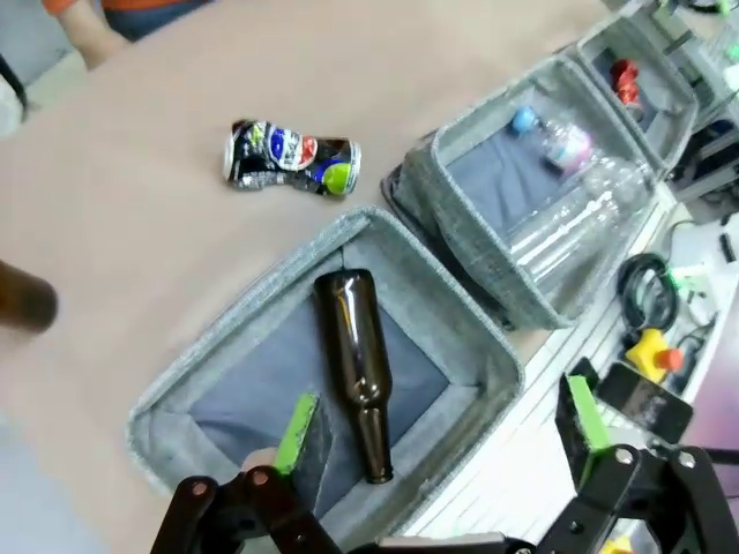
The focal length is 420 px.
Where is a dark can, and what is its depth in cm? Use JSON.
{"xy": [291, 158], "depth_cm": 37.7}
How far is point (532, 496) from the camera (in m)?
0.561
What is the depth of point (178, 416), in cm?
33.8
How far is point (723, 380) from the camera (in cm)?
63.0
